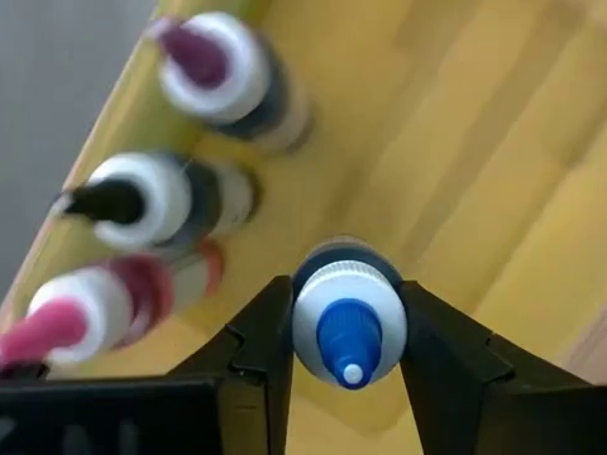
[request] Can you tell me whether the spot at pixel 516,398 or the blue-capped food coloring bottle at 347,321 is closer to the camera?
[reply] The spot at pixel 516,398.
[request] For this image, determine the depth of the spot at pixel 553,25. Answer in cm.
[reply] ~18.6 centimetres.
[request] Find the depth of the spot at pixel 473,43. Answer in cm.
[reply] ~19.2 centimetres.
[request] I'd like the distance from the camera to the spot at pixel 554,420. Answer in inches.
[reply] ~1.6 inches.
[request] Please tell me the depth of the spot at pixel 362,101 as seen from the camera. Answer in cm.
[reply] ~20.3 centimetres.
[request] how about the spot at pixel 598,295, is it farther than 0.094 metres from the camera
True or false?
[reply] True.
